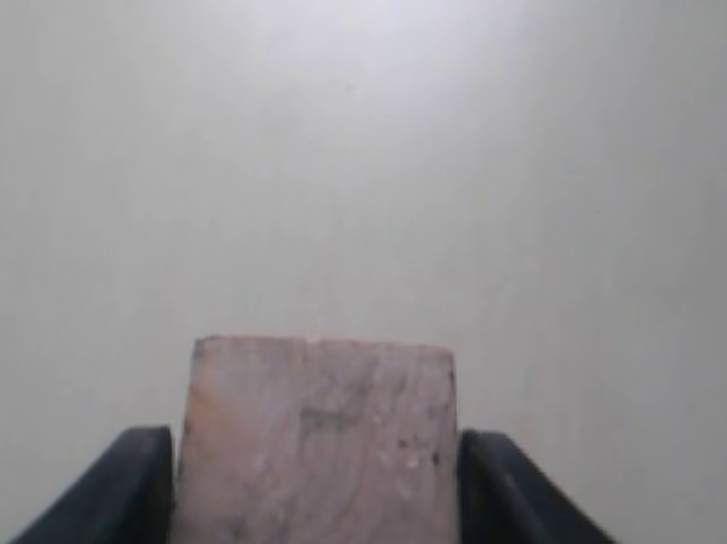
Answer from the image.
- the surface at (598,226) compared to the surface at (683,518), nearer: surface at (683,518)
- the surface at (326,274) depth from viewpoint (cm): 41
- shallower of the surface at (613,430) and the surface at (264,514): surface at (264,514)
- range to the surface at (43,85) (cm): 47
